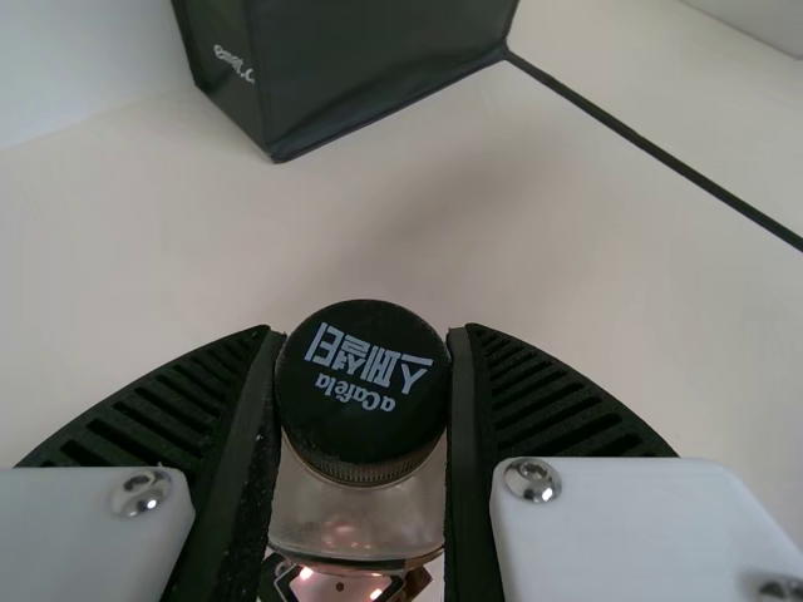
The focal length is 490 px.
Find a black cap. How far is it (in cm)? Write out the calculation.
Location: (364, 369)
Endpoints: (363, 300), (363, 485)
Span in pixels = 485 - 300 = 185 px
Actual span ≈ 4.1 cm
Depth = focal length · actual span / span in pixels = 490 · 4.1 / 185 = 10.9 cm
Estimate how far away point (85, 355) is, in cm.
29.5
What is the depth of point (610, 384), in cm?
31.4
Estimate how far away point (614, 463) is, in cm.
7.0
